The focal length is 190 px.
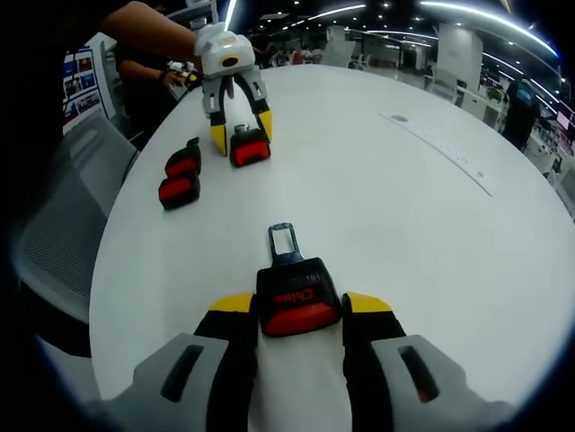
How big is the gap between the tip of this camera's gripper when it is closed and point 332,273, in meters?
0.034

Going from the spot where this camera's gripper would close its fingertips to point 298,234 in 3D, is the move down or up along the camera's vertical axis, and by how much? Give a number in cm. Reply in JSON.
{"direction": "up", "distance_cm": 4.2}

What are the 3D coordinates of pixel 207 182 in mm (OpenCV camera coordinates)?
(-114, -40, 235)

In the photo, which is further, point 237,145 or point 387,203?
point 237,145

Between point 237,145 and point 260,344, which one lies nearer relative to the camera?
point 260,344

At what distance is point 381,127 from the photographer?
30.8 cm

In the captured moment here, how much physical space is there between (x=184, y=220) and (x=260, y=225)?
95 mm

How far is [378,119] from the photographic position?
0.336 m

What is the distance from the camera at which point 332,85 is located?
595 mm

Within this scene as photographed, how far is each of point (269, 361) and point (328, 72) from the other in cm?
122.5

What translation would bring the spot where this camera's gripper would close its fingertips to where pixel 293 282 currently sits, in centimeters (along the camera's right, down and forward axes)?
(-0.3, -1.9, -1.4)

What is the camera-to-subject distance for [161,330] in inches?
4.30

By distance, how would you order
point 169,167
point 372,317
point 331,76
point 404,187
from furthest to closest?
point 331,76, point 169,167, point 404,187, point 372,317

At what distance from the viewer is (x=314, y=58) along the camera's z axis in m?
3.859

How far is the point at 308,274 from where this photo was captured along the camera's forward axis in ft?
0.376

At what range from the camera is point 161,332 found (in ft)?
0.355

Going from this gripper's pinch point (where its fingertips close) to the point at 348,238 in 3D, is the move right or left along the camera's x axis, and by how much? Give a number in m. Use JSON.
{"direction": "right", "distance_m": 0.045}

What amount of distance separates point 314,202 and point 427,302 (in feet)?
0.469

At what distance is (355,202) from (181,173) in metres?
0.227

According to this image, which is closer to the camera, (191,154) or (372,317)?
(372,317)

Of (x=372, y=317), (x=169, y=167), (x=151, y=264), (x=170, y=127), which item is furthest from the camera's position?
(x=170, y=127)

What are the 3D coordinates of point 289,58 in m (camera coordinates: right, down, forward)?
(-0.073, -4.287, 4.041)

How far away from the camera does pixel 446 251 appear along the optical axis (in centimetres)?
13.5

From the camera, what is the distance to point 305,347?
0.341 ft

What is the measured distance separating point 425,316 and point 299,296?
0.103m

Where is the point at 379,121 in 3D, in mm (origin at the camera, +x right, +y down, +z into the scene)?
(178, -185, 327)

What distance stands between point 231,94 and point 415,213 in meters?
0.362
